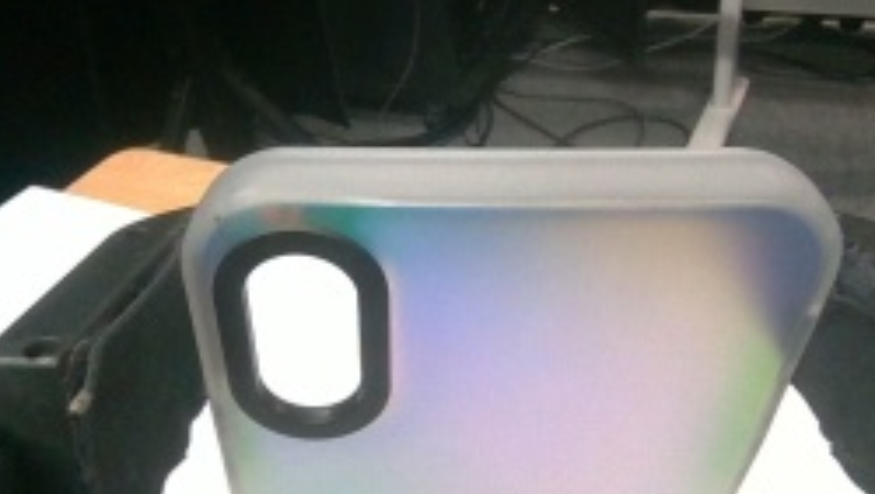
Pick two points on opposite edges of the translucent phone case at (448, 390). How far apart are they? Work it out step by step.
Real size: about 6.0 cm
Opposite edges: (208, 390), (782, 390)
Size in the image = 782 - 208 = 574 px
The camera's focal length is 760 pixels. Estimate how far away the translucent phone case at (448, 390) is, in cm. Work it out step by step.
Depth = focal length * real size / size in the image = 760 * 6.0 / 574 = 7.9 cm
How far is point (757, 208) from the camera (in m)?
0.07
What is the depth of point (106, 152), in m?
1.51
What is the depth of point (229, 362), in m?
0.08
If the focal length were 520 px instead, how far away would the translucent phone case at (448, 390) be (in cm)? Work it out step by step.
Depth = focal length * real size / size in the image = 520 * 6.0 / 574 = 5.4 cm
